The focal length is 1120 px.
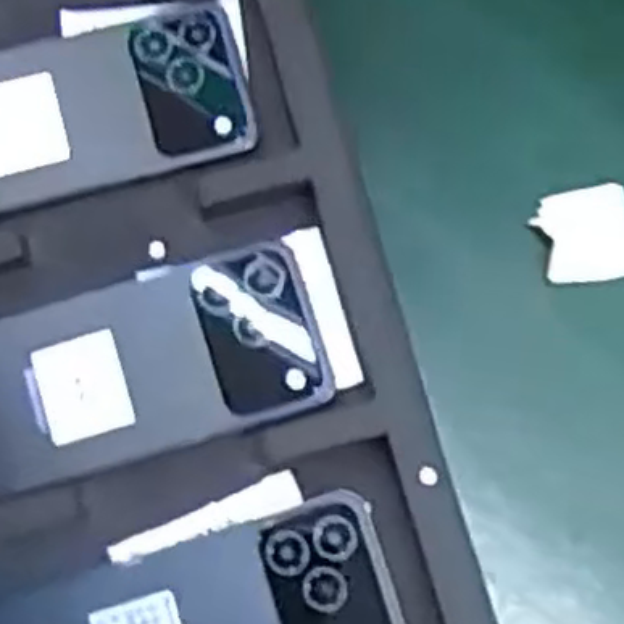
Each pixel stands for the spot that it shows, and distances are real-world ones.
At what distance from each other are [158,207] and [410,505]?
169mm

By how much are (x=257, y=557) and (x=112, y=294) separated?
130 millimetres

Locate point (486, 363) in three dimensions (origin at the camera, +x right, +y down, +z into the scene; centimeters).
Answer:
(9.1, 2.7, 59.1)

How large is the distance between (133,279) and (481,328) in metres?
0.198

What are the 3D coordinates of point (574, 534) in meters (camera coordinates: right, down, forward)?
(0.134, 0.113, 0.578)

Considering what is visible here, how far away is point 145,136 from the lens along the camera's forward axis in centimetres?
49.9

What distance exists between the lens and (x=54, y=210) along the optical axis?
49.2 centimetres

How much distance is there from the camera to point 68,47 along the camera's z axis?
0.508 meters

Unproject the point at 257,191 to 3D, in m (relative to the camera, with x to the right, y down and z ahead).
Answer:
(-0.024, -0.054, 0.495)

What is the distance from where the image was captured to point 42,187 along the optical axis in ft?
1.620

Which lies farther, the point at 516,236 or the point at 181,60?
the point at 516,236

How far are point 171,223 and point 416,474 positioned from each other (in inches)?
6.05

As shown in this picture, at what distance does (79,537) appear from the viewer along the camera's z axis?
0.464 m

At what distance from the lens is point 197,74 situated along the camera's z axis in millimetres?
505

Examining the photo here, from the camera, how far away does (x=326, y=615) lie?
0.455 metres

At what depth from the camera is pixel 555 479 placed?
1.916 feet

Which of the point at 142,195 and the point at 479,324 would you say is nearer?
the point at 142,195

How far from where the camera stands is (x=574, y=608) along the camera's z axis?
567 millimetres

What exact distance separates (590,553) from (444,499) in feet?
0.509

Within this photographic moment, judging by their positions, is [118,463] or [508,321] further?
[508,321]

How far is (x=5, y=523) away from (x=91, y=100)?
0.190 metres
